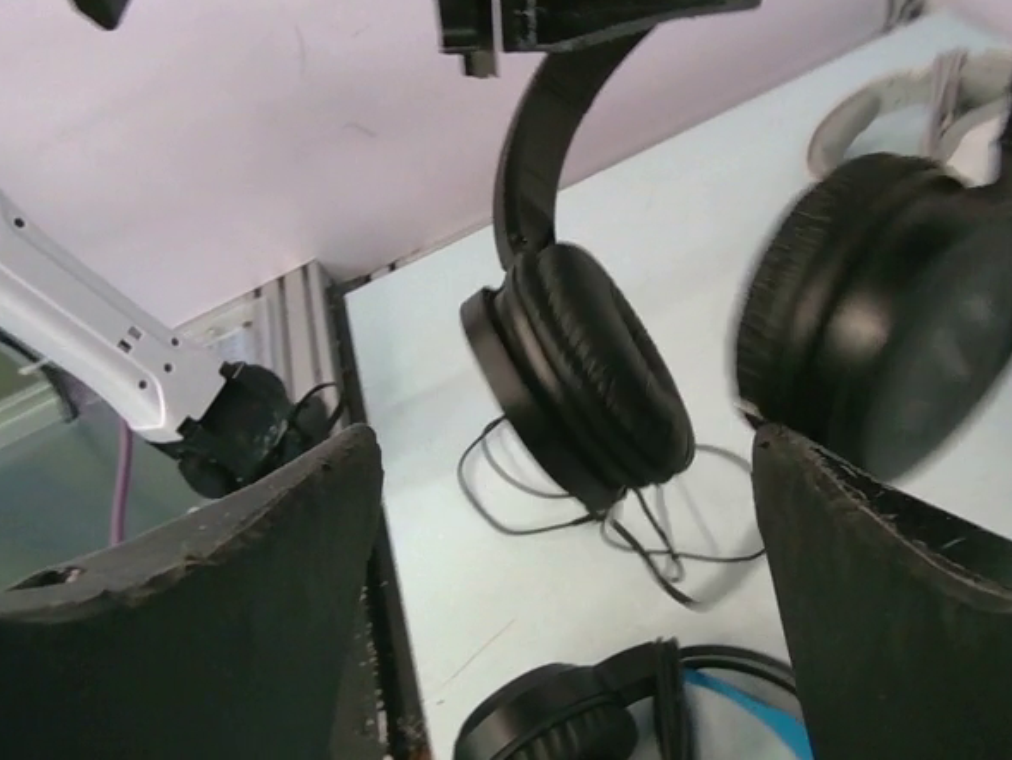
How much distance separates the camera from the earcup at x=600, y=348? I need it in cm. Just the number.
17.8
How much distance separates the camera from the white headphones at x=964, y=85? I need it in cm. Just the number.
56.8
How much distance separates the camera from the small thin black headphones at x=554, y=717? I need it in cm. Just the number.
35.9
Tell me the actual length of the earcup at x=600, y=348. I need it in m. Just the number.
0.065
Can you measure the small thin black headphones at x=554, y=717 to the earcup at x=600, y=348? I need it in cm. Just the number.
25.6
